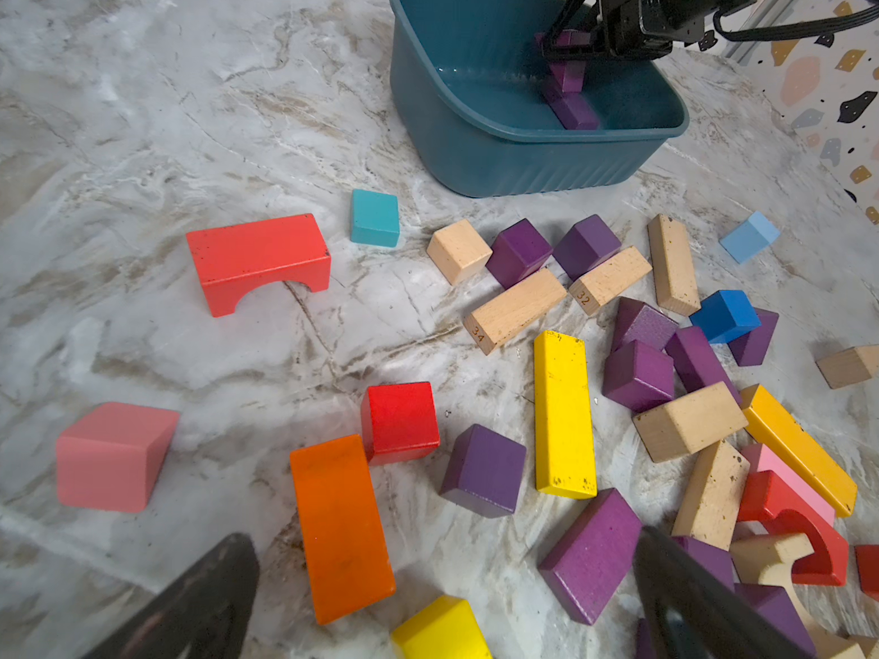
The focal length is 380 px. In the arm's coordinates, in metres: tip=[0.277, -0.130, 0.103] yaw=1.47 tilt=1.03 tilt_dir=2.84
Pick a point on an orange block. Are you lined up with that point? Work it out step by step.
Orange block: pixel (349, 566)
Going straight down, the gripper lands at: (384, 554)
Offset right in the picture: about -0.018 m
Offset up in the picture: about -0.004 m
Picture right, in the arm's axes = (cos(yaw), sin(yaw)) = (cos(1.47), sin(1.47)) = (0.101, 0.995)
Picture up, in the arm's axes = (-sin(yaw), cos(yaw)) = (-0.995, 0.101)
Move = offset right * picture right + offset up * picture up = -0.018 * (0.101, 0.995) + (-0.004) * (-0.995, 0.101) = (0.002, -0.018) m
New position = tip + move = (0.277, -0.130) + (0.002, -0.018) = (0.279, -0.148) m
Distance to move = sqrt(0.002^2 + (-0.018)^2) = 0.018 m
Lined up (within 0.02 m)? 0.018 < 0.02, so yes
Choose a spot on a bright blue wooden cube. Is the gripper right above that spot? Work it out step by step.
Bright blue wooden cube: pixel (727, 318)
Going straight down, the gripper lands at: (384, 554)
Offset right in the picture: about 0.237 m
Offset up in the picture: about 0.143 m
Picture right, in the arm's axes = (cos(yaw), sin(yaw)) = (cos(1.47), sin(1.47)) = (0.101, 0.995)
Picture up, in the arm's axes = (-sin(yaw), cos(yaw)) = (-0.995, 0.101)
Move = offset right * picture right + offset up * picture up = 0.237 * (0.101, 0.995) + 0.143 * (-0.995, 0.101) = (-0.118, 0.250) m
New position = tip + move = (0.277, -0.130) + (-0.118, 0.250) = (0.159, 0.120) m
Distance to move = sqrt((-0.118)^2 + 0.250^2) = 0.276 m
Lined up (within 0.02 m)? 0.276 >= 0.02, so no
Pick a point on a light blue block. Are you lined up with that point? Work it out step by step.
Light blue block: pixel (375, 208)
Going straight down, the gripper lands at: (384, 554)
Offset right in the picture: about -0.023 m
Offset up in the picture: about 0.172 m
Picture right, in the arm's axes = (cos(yaw), sin(yaw)) = (cos(1.47), sin(1.47)) = (0.101, 0.995)
Picture up, in the arm's axes = (-sin(yaw), cos(yaw)) = (-0.995, 0.101)
Move = offset right * picture right + offset up * picture up = -0.023 * (0.101, 0.995) + 0.172 * (-0.995, 0.101) = (-0.173, -0.006) m
New position = tip + move = (0.277, -0.130) + (-0.173, -0.006) = (0.104, -0.136) m
Distance to move = sqrt((-0.173)^2 + (-0.006)^2) = 0.173 m
Lined up (within 0.02 m)? 0.173 >= 0.02, so no
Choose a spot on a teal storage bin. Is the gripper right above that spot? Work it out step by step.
Teal storage bin: pixel (495, 145)
Going straight down, the gripper lands at: (384, 554)
Offset right in the picture: about 0.042 m
Offset up in the picture: about 0.209 m
Picture right, in the arm's axes = (cos(yaw), sin(yaw)) = (cos(1.47), sin(1.47)) = (0.101, 0.995)
Picture up, in the arm's axes = (-sin(yaw), cos(yaw)) = (-0.995, 0.101)
Move = offset right * picture right + offset up * picture up = 0.042 * (0.101, 0.995) + 0.209 * (-0.995, 0.101) = (-0.204, 0.063) m
New position = tip + move = (0.277, -0.130) + (-0.204, 0.063) = (0.073, -0.067) m
Distance to move = sqrt((-0.204)^2 + 0.063^2) = 0.214 m
Lined up (within 0.02 m)? 0.214 >= 0.02, so no
